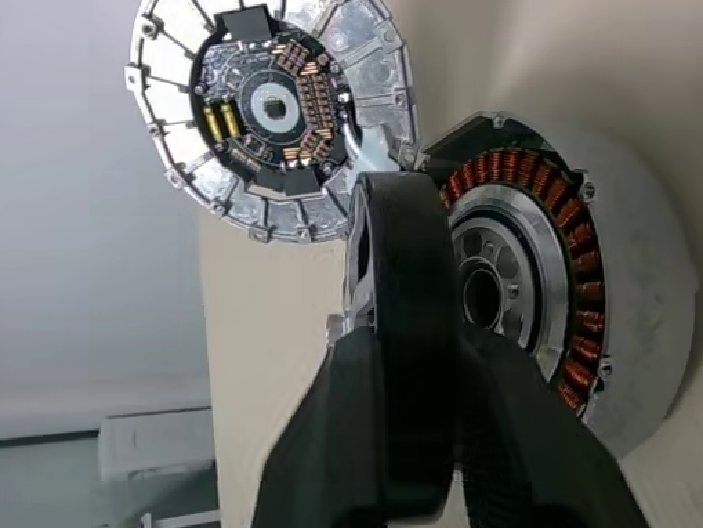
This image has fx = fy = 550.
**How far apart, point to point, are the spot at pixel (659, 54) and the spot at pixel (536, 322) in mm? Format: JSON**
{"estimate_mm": 66}

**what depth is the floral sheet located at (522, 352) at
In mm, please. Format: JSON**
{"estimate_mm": null}

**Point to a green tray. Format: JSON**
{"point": null}

